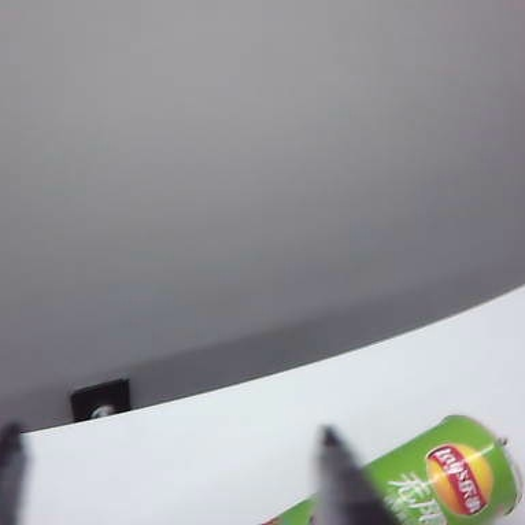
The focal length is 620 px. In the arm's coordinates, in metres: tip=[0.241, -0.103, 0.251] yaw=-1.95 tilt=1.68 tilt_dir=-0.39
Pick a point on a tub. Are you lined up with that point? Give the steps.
Tub: pixel (451, 485)
Spot straight below the gripper: below the picture
Error right in the picture ≈ 0.126 m
Error up in the picture ≈ 0.207 m
Picture right, in the arm's axes = (cos(yaw), sin(yaw)) = (cos(-1.95), sin(-1.95)) = (-0.370, -0.929)
Picture up, in the arm's axes = (-sin(yaw), cos(yaw)) = (0.929, -0.370)
Move = error right × picture right + error up × picture up = 0.126 × (-0.370, -0.929) + 0.207 × (0.929, -0.370) = (0.146, -0.194) m
Target = tip + move = (0.241, -0.103) + (0.146, -0.194) = (0.387, -0.297) m
Distance to move = √(0.146² + (-0.194)²) = 0.243 m
Lined up (within 0.02 m)? 0.243 ≥ 0.02, so no
